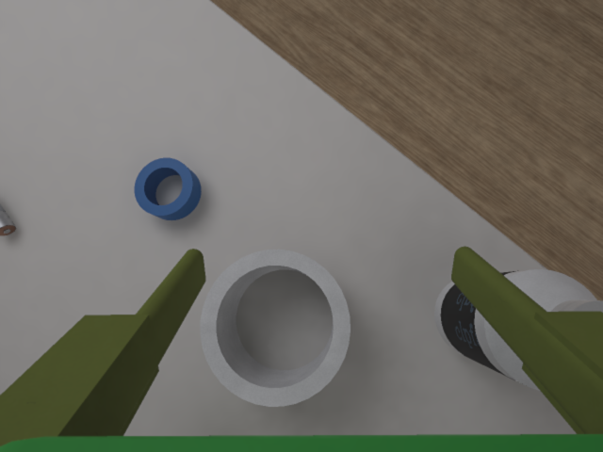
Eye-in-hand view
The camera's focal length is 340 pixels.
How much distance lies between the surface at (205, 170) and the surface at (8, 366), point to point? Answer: Estimated: 22.5 centimetres.
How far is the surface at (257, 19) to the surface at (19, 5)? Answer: Around 125.3 centimetres, point to point.
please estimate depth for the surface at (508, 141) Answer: It's roughly 123.3 centimetres from the lens.
